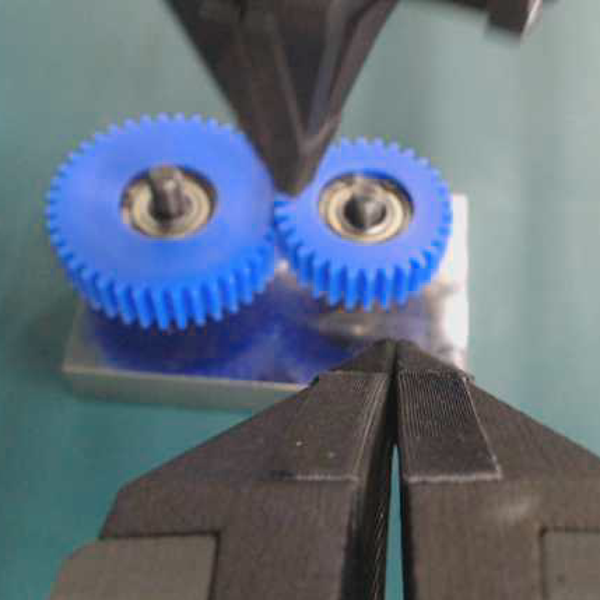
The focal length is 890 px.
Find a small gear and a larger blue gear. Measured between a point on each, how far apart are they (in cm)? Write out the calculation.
Small gear: at (364, 237), depth ≈ 30.5 cm
Larger blue gear: at (143, 280), depth ≈ 29.1 cm
Difference across the image ≈ 7.3 cm
Depth difference = 30.5 - 29.1 = 1.4 cm
Total distance = √(difference across the image² + depth difference²) = √(7.3² + 1.4²) = 7.4 cm
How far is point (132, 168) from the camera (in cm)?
31.5
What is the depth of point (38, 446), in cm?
32.5
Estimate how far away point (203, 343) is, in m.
0.33
